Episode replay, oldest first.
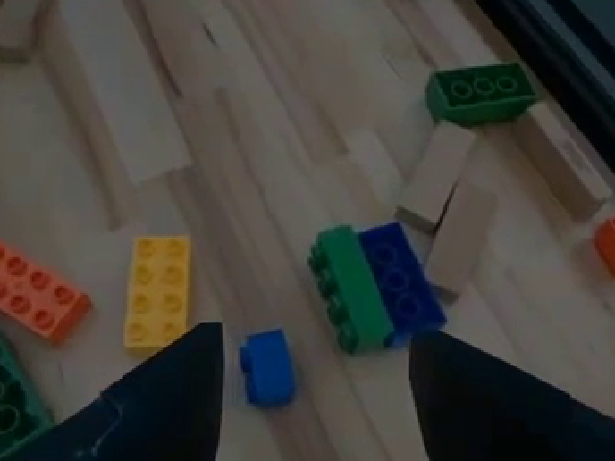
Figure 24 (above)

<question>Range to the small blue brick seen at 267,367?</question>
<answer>281 mm.</answer>
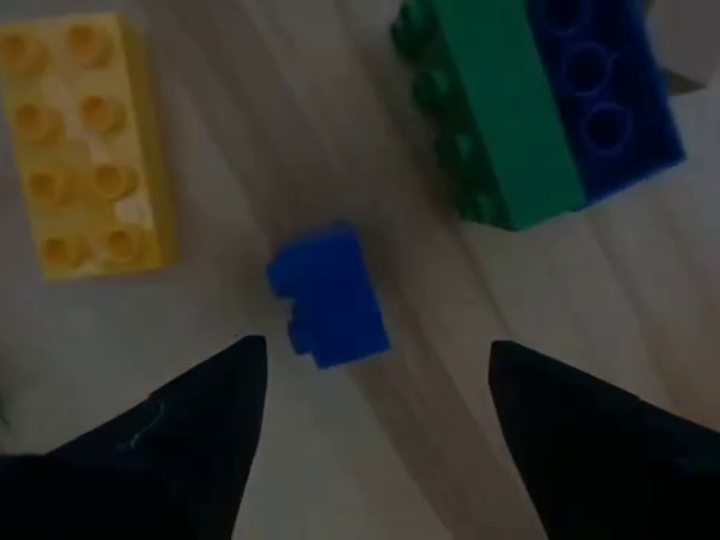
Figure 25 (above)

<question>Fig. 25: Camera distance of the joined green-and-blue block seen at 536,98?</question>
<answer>116 mm.</answer>
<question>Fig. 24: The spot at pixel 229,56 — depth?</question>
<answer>410 mm.</answer>
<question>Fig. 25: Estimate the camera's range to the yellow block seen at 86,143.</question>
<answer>119 mm.</answer>
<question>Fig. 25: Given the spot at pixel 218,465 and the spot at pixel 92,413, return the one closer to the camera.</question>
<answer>The spot at pixel 218,465.</answer>
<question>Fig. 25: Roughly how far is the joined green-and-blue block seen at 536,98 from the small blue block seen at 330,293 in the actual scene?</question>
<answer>67 mm.</answer>
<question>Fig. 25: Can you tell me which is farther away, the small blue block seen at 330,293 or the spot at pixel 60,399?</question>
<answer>The spot at pixel 60,399.</answer>
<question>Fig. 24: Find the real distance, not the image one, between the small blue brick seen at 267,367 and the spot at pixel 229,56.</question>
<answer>232 mm.</answer>
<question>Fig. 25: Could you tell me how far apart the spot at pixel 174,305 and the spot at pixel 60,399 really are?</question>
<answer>49 mm.</answer>
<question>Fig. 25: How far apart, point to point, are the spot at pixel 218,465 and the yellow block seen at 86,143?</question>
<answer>90 mm.</answer>
